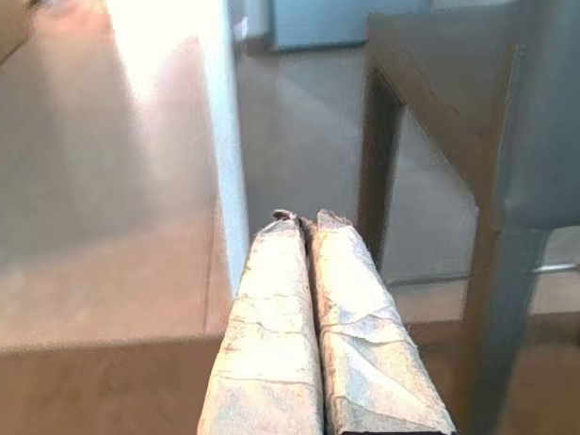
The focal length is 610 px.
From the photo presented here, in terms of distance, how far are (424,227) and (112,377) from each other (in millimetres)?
787

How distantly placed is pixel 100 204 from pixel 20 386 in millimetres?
640

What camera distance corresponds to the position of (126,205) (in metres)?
1.588

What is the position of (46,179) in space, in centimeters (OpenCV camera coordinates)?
(-69.8, -10.9, 174.1)

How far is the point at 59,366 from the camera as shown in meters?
1.087

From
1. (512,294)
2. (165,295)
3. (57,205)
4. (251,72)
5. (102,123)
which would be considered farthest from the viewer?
(251,72)

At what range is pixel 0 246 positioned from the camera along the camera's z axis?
4.741ft

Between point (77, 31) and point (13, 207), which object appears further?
point (77, 31)

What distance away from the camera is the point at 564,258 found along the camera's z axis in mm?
1340

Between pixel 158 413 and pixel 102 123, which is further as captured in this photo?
pixel 102 123

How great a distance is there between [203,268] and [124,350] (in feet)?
0.930

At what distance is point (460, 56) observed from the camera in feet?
2.062

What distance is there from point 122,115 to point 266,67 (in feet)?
2.167

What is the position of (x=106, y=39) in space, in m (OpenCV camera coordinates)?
(-0.865, -0.838, 2.931)

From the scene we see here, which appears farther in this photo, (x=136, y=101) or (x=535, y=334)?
(x=136, y=101)

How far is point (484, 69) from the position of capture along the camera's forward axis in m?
0.587

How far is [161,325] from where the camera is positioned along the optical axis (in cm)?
117.6

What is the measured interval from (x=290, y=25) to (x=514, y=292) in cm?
234.2

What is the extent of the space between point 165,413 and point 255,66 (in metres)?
1.777

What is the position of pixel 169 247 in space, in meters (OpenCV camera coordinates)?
(-0.280, 0.069, 1.414)

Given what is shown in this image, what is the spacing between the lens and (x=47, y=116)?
7.090ft

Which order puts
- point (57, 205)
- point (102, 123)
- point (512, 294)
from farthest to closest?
point (102, 123)
point (57, 205)
point (512, 294)

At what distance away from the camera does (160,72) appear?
2474mm
